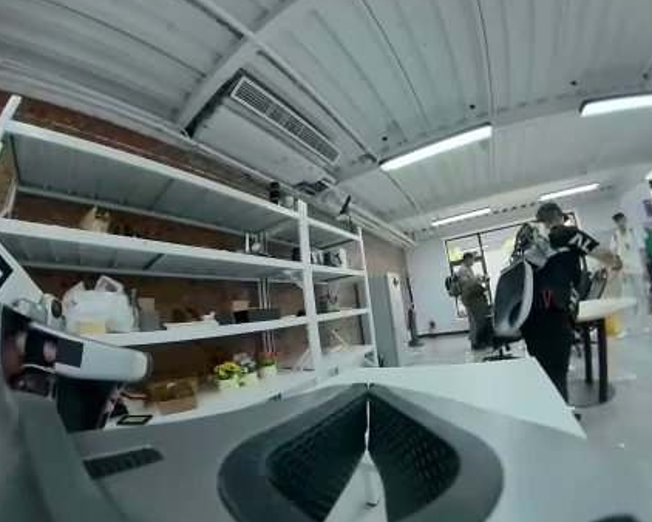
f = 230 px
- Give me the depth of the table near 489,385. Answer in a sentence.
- The camera is 52 centimetres from the table near 489,385.
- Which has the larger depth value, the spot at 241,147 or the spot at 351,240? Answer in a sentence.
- The more distant is the spot at 351,240.
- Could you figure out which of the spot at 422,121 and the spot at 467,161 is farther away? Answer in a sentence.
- My answer is the spot at 467,161.
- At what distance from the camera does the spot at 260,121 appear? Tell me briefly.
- Depth: 193 centimetres.
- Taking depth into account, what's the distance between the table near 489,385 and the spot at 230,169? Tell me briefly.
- About 266 centimetres.
